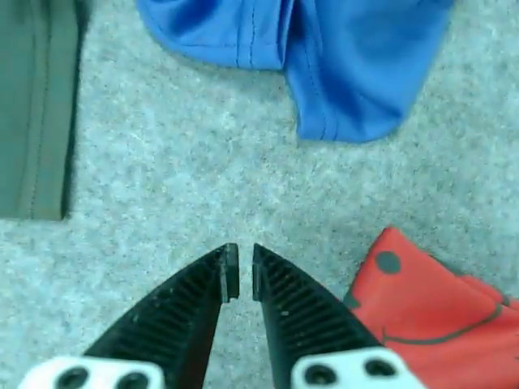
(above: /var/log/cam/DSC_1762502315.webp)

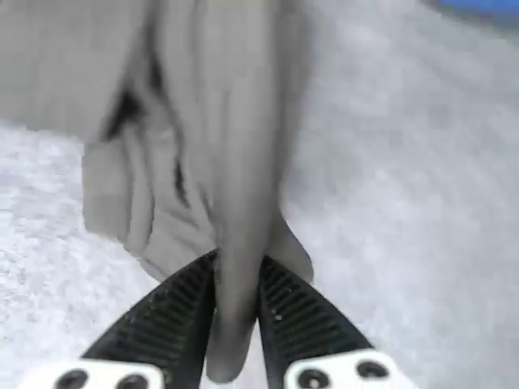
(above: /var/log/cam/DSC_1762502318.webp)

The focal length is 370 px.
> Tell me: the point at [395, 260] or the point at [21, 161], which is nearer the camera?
point at [21, 161]
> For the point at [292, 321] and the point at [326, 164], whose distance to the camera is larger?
point at [326, 164]
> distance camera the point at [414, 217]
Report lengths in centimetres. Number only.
19.1
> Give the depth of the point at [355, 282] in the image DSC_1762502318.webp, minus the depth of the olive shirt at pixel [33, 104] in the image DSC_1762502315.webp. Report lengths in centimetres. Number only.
5.7
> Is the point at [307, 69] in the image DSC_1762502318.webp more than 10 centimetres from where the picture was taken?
yes
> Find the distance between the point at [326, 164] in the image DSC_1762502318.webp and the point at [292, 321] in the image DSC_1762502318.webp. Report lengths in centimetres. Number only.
10.0
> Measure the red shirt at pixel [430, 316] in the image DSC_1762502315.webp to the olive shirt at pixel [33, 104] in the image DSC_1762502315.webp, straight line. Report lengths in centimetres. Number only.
19.5
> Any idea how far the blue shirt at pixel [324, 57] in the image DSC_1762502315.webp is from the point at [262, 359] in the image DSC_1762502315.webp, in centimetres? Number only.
13.6
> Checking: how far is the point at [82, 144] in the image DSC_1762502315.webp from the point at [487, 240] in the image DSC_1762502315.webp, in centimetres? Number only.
19.1
